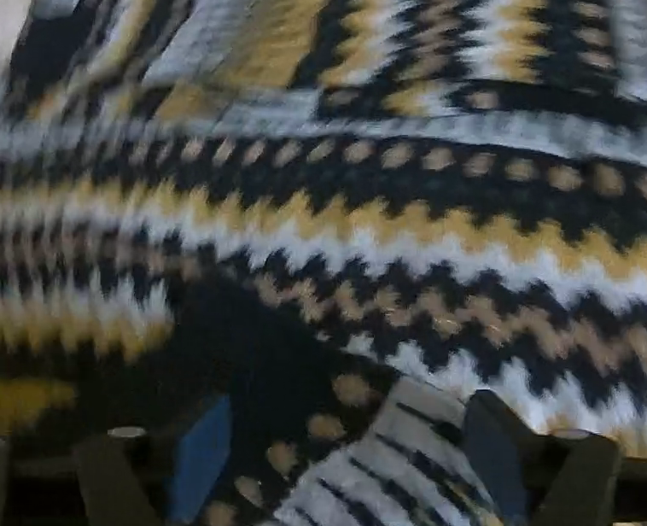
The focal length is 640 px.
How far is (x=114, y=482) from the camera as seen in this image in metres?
0.081

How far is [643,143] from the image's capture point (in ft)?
0.735

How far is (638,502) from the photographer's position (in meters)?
0.084

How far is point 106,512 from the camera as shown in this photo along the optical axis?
7.3 cm

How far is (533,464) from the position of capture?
9.5cm

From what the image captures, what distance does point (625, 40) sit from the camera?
256mm

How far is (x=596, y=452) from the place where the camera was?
0.089 meters
